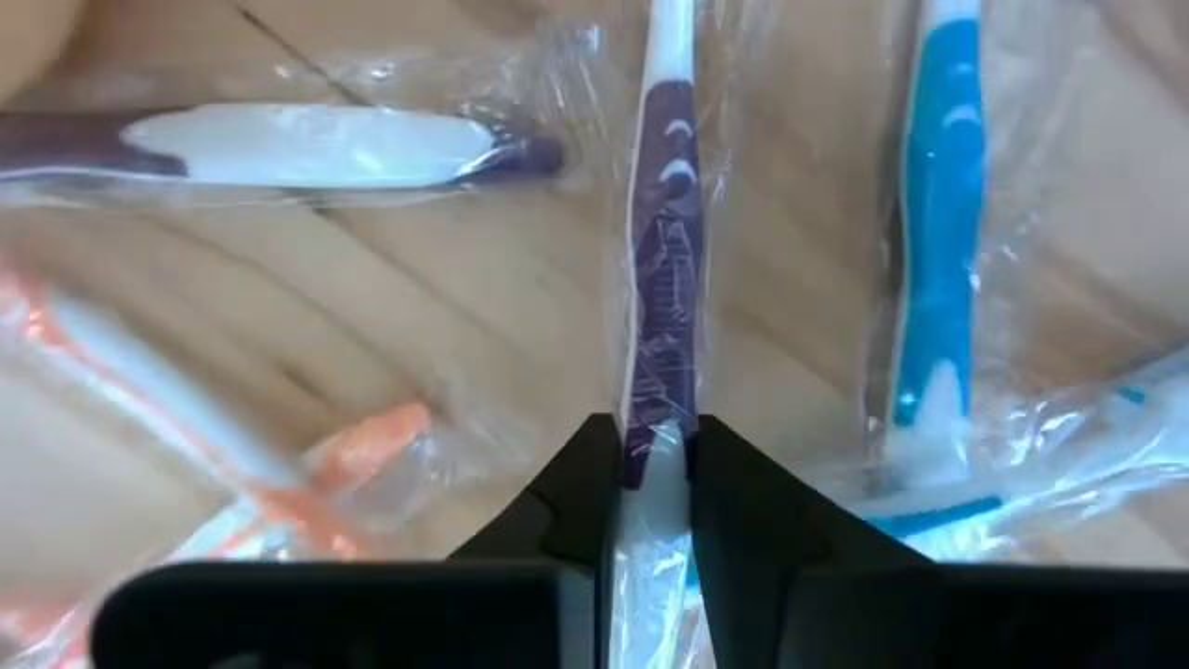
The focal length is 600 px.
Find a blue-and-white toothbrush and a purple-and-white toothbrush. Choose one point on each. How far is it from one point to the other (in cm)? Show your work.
Blue-and-white toothbrush: at (942, 177), depth ≈ 8.9 cm
Purple-and-white toothbrush: at (666, 225), depth ≈ 9.3 cm
Gap in the image plane ≈ 4.1 cm
Depth gap = 9.3 − 8.9 = 0.4 cm
Total distance = √(gap in the image plane² + depth gap²) = √(4.1² + 0.4²) = 4.1 cm
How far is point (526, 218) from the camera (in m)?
0.102
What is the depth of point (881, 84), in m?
0.087
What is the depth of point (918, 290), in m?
0.096
